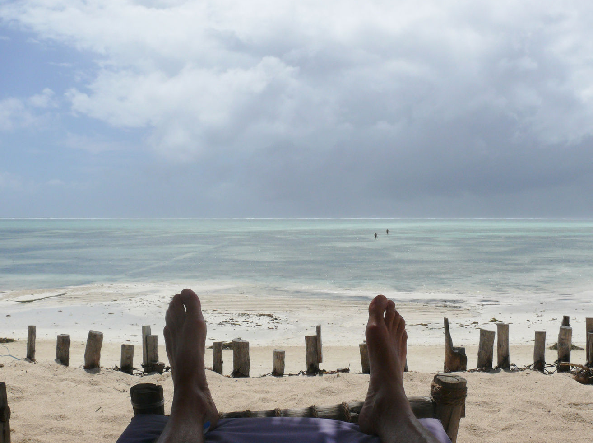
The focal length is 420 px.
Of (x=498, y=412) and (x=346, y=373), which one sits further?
(x=346, y=373)

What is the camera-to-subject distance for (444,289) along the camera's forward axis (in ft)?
42.3

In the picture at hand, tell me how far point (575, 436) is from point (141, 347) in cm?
597

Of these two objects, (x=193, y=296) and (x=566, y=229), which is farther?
(x=566, y=229)

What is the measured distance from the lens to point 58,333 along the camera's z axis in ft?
24.8

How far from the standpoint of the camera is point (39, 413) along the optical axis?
11.8 feet

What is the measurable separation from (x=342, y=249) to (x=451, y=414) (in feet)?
90.8

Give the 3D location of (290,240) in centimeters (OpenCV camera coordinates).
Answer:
(-57, 186, 4086)

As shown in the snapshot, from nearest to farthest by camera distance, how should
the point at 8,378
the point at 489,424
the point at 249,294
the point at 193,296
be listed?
the point at 193,296
the point at 489,424
the point at 8,378
the point at 249,294

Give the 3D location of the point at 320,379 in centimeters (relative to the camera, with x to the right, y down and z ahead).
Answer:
(25, 165, 442)

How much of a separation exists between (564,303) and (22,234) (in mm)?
61206

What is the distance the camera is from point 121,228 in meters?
78.9

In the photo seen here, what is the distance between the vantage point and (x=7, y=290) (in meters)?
13.3

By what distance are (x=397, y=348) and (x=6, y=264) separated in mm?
23410

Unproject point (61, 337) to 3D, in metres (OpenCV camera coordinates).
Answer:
(-2.78, 1.37, 5.07)

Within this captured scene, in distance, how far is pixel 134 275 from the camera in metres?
16.9

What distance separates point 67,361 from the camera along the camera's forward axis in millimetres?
4990

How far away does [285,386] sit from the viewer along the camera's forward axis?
14.0ft

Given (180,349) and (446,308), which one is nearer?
(180,349)

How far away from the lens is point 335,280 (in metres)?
15.0

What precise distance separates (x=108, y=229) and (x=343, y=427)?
78052 mm

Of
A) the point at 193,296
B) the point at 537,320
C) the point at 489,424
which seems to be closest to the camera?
the point at 193,296

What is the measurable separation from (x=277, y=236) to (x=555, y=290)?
37.8 meters
